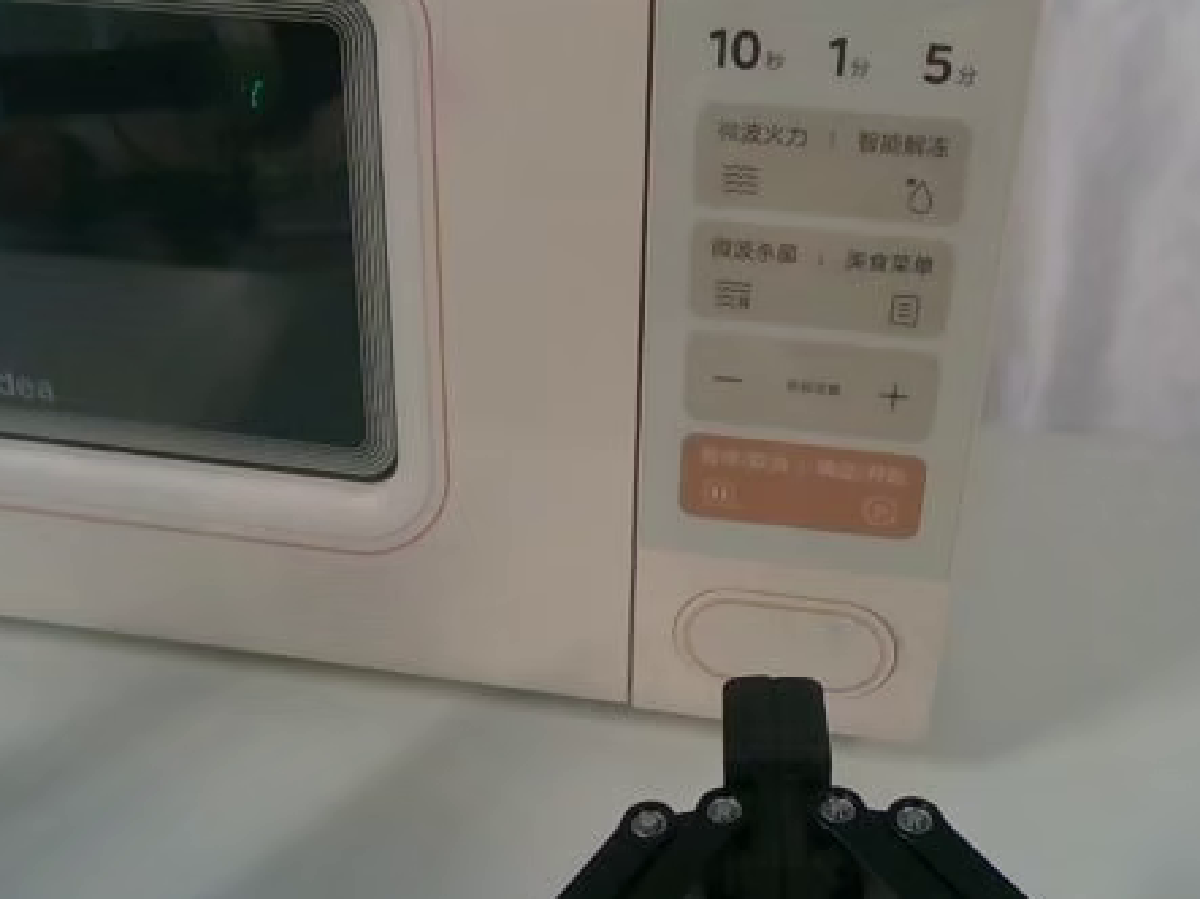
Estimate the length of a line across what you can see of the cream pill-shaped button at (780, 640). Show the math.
True span: about 5.7 cm
Endpoints: (675, 626), (895, 656)
Span in the image = sqrt((895 - 675)^2 + (656 - 626)^2) = 222 px
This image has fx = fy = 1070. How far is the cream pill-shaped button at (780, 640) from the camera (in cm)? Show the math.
Distance from the camera = focal length * true span / span in the image = 1070 * 5.7 / 222 = 27.5 cm
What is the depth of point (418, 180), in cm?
24.5
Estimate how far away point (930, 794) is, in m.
0.283
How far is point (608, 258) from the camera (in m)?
0.244
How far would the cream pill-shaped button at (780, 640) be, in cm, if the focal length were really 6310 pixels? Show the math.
Distance from the camera = focal length * true span / span in the image = 6310 * 5.7 / 222 = 162.0 cm
